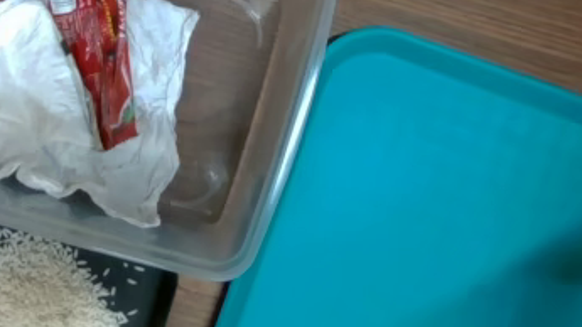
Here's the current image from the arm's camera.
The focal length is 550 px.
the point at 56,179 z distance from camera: 314 millimetres
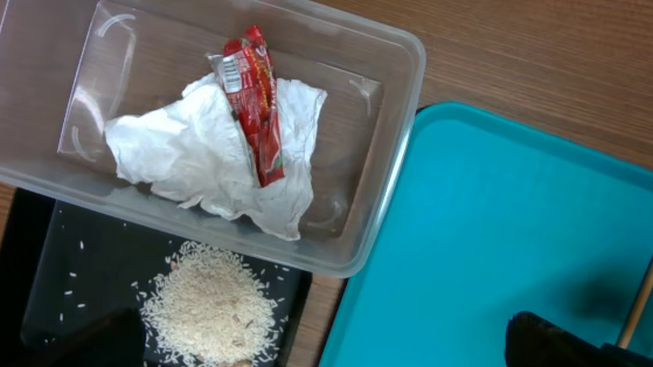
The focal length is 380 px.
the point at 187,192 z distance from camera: 344 millimetres
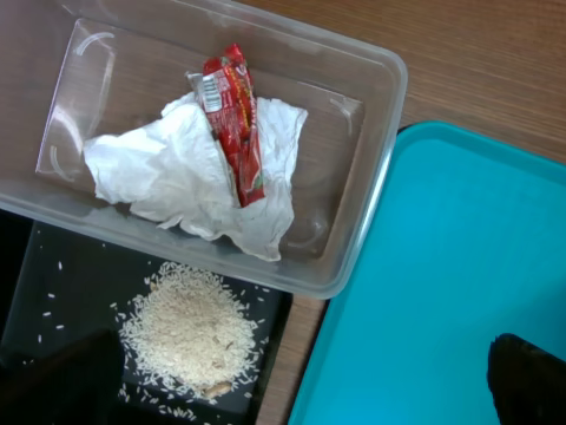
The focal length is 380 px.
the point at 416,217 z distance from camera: 363 millimetres
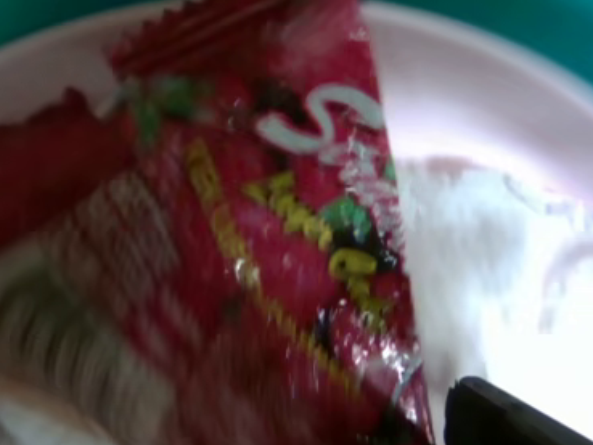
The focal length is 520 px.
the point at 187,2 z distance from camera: 88 millimetres
